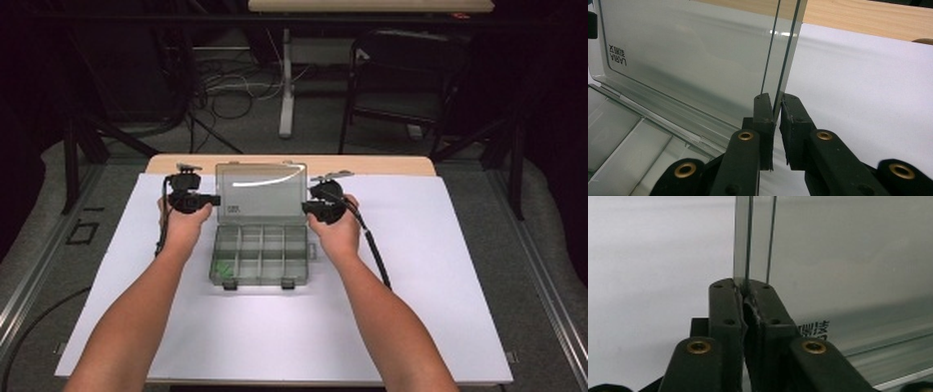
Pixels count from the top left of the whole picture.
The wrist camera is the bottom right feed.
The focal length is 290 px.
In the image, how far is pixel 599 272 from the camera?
158 millimetres

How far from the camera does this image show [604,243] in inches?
6.56

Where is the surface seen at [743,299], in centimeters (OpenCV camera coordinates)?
(-0.7, 0.2, 10.7)

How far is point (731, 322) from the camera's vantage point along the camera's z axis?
0.285 feet

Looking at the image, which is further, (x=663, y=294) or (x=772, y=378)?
(x=663, y=294)

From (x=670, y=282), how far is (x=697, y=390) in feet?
0.408

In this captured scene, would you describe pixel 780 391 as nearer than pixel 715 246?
Yes

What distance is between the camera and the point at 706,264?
0.188 m

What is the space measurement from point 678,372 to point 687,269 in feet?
0.410

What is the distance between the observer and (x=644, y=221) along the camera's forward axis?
18.3cm

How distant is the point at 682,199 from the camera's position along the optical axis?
0.663 ft

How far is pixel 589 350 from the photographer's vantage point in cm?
13.9

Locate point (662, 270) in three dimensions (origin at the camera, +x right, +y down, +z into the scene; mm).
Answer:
(-61, -15, 174)

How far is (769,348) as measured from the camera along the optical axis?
0.269 feet

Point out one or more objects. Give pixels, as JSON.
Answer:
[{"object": "lid", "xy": [869, 245]}]

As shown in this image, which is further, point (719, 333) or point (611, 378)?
point (611, 378)

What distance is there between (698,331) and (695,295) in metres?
0.088
